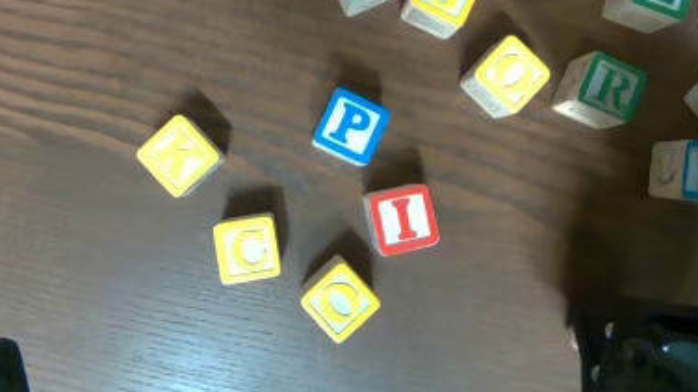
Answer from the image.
In this image, the depth of pixel (502,270) is roughly 0.339 meters.
In this image, the depth of pixel (561,287) is roughly 0.343 meters.
The distance from the camera to pixel (4,283) is 0.314 meters.
